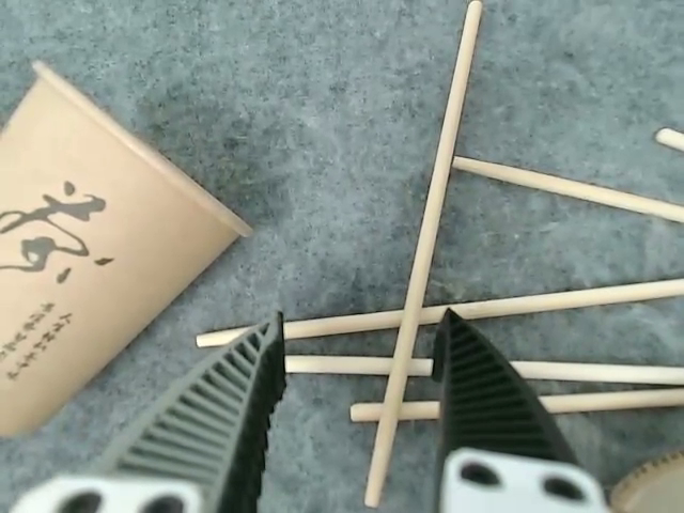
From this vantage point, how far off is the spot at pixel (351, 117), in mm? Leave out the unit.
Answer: 190
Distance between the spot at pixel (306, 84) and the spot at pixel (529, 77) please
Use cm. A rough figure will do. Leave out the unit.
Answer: 9
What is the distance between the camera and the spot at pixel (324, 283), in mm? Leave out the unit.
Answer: 176
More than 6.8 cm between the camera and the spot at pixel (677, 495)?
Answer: Yes.
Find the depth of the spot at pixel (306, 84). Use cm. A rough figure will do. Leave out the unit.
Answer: 19
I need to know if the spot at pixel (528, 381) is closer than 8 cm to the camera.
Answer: No.
